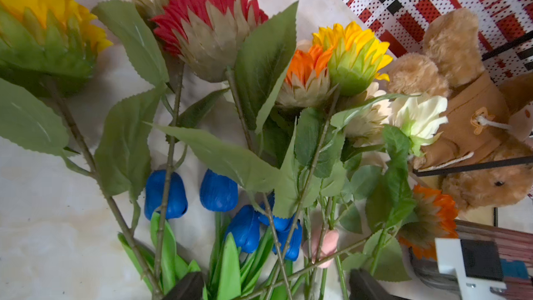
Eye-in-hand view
If the gripper slid straight sideways into the teddy bear, which side of the teddy bear, as the camera sees it, would take the hit, right or left?
left

If someone blew on the teddy bear from the side facing the middle of the photo, which way would it drift in the image, left or right?
right

Which way, right or left, should the orange sunflower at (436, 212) be pushed, as seen from the camera, to bring it to the middle of the picture?
left

